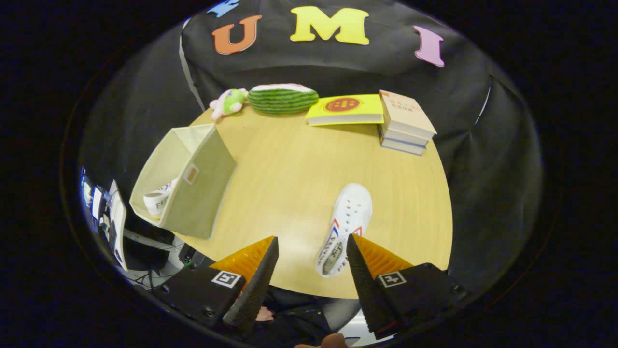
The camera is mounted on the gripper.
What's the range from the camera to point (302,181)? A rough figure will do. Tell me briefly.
Judging by eye, point (302,181) is 397 mm from the camera.
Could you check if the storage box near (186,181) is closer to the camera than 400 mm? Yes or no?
yes
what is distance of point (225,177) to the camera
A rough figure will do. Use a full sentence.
Seen from the camera, point (225,177) lies at a depth of 381 mm.
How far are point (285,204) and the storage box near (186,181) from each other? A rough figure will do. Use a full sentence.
From point (285,204) to the storage box near (186,181) it is 234 mm.
